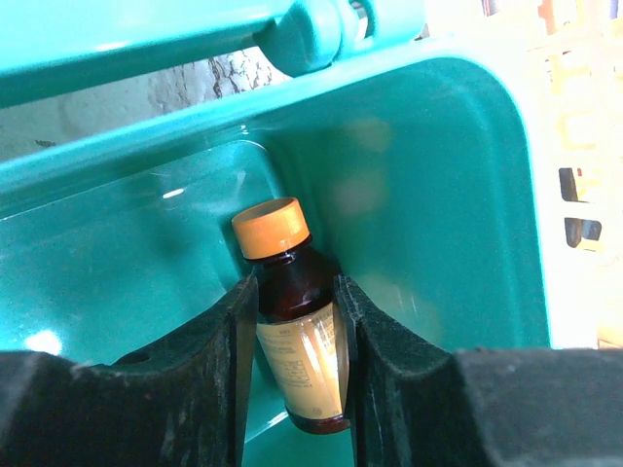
[request] What is the distance between the camera and the spot at (362, 200)?
[reply] 5.0 inches
[request] What's the z-distance of the spot at (587, 191) from the camera?
[reply] 5.5 inches
[request] How much is the distance from the spot at (226, 382) to the spot at (319, 310)?
[reply] 2.7 inches
[request] farther from camera: the spot at (226, 382) than the spot at (62, 255)? True or false?
[reply] False
[request] Does the spot at (335, 435) or the spot at (283, 245) sit farther from the camera?
[reply] The spot at (335, 435)
[request] What's the depth of the spot at (319, 310) in this frame?
[reply] 5.8 inches
[request] how far is it the spot at (335, 435) to the spot at (362, 200)
[reply] 4.7 inches
